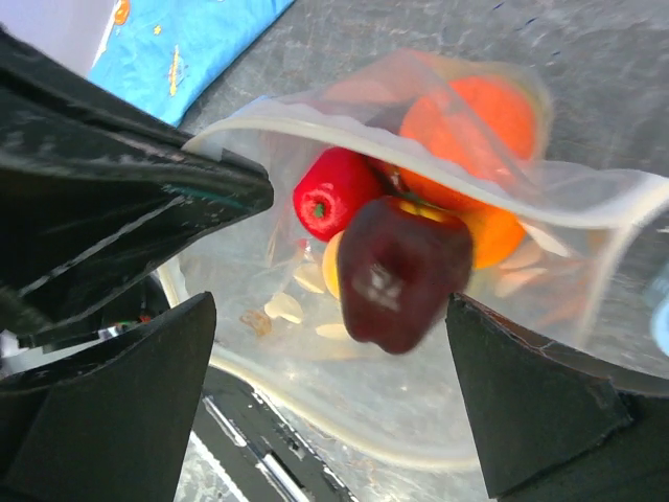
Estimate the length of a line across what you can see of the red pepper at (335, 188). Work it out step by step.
Physical span ≈ 6.7 cm
Opposite edges: (300, 219), (366, 162)
Span in the image = √((366 − 300)² + (219 − 162)²) = 87 px
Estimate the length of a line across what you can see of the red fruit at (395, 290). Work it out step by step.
Physical span ≈ 7.5 cm
Opposite edges: (378, 346), (418, 216)
Span in the image = √((418 − 378)² + (346 − 216)²) = 136 px
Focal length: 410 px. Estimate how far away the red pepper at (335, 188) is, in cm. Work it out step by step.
Distance from the camera = focal length × physical span / span in the image = 410 × 6.7 / 87 = 31.6 cm
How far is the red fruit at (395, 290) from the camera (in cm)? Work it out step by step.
Distance from the camera = focal length × physical span / span in the image = 410 × 7.5 / 136 = 22.6 cm
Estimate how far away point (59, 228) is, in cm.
10.7
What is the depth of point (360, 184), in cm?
30.6
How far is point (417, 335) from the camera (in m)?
0.219
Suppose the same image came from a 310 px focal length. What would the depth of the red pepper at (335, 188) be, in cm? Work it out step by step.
Distance from the camera = focal length × physical span / span in the image = 310 × 6.7 / 87 = 23.9 cm
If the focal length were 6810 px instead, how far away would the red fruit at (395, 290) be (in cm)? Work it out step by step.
Distance from the camera = focal length × physical span / span in the image = 6810 × 7.5 / 136 = 375.6 cm
